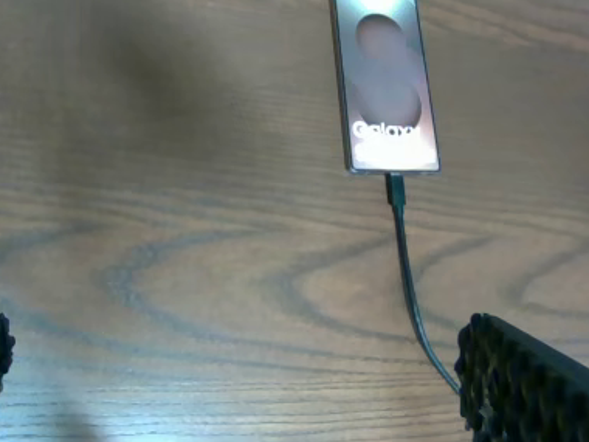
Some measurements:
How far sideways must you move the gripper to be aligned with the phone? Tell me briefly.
11.9 cm to the right.

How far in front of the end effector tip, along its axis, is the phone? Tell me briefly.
Around 32.1 cm forward.

